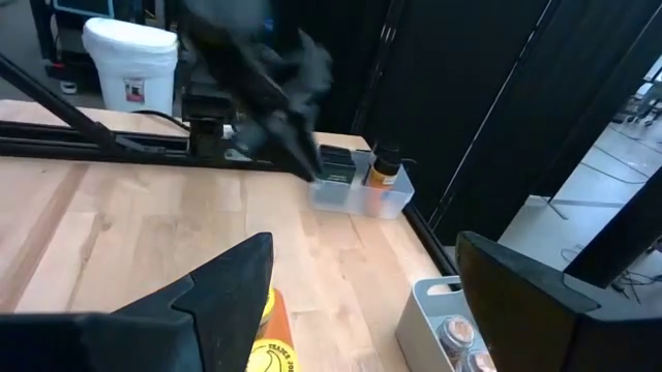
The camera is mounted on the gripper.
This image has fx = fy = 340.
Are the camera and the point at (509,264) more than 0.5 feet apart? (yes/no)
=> no
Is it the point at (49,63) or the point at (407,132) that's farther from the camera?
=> point at (49,63)
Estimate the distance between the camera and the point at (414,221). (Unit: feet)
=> 2.0
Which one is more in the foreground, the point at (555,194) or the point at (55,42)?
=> point at (55,42)
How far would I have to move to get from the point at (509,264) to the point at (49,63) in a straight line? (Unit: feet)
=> 9.6
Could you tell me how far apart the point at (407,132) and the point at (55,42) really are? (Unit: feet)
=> 7.9
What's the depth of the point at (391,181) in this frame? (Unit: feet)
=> 1.9
